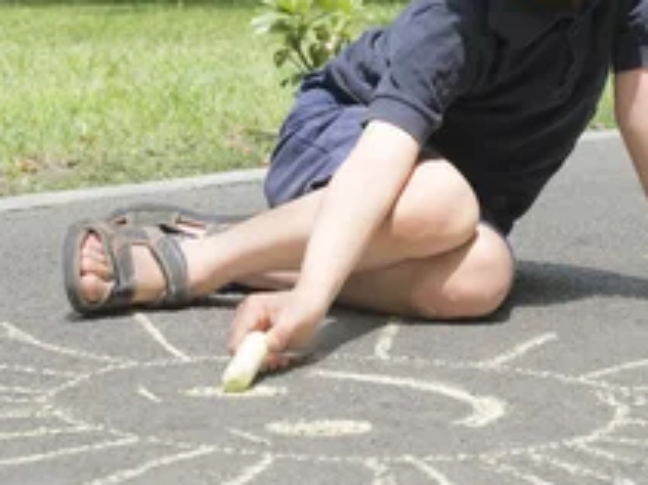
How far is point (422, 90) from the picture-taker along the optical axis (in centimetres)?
488

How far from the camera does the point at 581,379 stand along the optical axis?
4728mm

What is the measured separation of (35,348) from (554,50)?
1194 millimetres

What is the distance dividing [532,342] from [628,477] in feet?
3.60

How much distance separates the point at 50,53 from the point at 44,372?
6.47 metres

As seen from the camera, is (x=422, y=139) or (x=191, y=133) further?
(x=191, y=133)

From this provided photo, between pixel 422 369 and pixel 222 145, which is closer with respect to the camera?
pixel 422 369

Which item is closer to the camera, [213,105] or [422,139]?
[422,139]

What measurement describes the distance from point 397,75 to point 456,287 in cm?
49

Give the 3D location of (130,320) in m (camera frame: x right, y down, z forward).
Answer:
(-0.40, 0.16, 5.21)

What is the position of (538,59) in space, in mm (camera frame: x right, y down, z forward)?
(434, -369, 5097)

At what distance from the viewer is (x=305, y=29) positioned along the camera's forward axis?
7.73 metres

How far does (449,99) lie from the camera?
4.94m

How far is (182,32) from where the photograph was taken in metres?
12.8

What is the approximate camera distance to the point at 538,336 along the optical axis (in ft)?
16.9

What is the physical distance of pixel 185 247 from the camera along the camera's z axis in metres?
5.29

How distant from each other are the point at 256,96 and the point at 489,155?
398 cm

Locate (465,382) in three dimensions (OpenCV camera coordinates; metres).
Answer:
(0.26, 0.26, 4.66)

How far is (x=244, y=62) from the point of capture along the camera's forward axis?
10.6 m

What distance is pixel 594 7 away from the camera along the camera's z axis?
509 cm

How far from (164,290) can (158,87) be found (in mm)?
4227
